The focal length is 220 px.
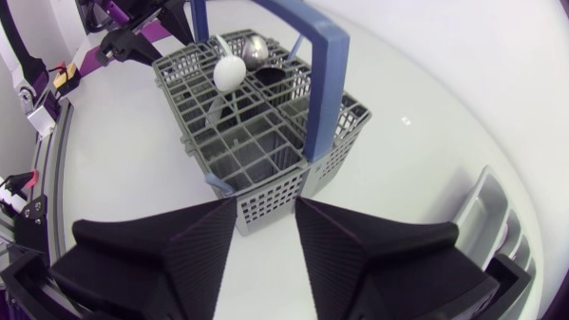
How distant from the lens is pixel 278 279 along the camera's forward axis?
20.8cm

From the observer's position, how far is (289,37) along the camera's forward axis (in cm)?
50.1

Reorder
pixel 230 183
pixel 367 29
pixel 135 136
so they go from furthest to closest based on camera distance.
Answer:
1. pixel 367 29
2. pixel 135 136
3. pixel 230 183

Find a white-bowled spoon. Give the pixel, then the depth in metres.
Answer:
(227, 74), 0.170 metres

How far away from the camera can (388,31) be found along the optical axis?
0.528m

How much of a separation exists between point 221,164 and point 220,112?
52mm

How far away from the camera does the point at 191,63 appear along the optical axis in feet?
0.696

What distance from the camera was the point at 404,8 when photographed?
1.415 feet

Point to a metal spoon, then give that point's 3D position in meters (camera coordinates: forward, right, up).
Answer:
(256, 49), at (0.198, -0.027, 0.112)

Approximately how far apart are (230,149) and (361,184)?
19.9cm

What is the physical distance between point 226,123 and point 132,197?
0.632 ft

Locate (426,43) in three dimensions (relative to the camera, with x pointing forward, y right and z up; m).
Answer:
(0.439, 0.407, 0.312)

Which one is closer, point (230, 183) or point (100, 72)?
point (230, 183)

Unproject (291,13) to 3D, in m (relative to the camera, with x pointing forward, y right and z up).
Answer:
(0.091, 0.005, 0.074)

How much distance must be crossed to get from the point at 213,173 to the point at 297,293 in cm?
16.2

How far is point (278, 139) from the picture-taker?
6.57 inches

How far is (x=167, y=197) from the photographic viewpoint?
24.6 centimetres

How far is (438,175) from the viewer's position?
0.295 meters

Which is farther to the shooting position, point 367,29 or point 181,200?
point 367,29
